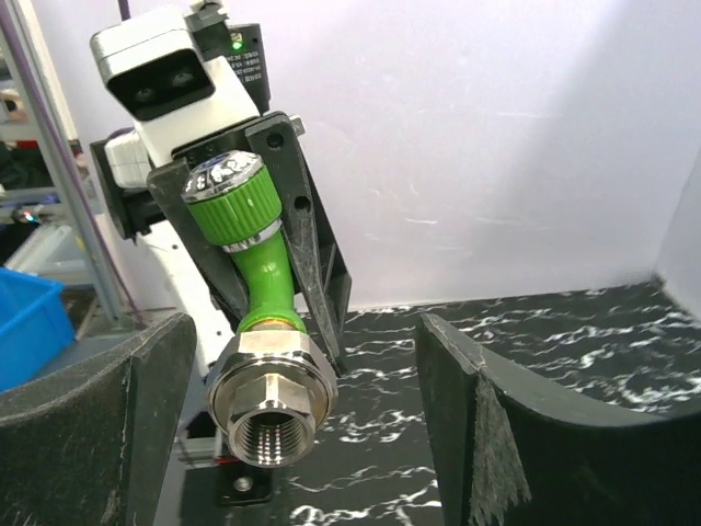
> What's the fingertip-to-target distance if the target is the metal fitting seen at (273, 375) in meters?
0.018 m
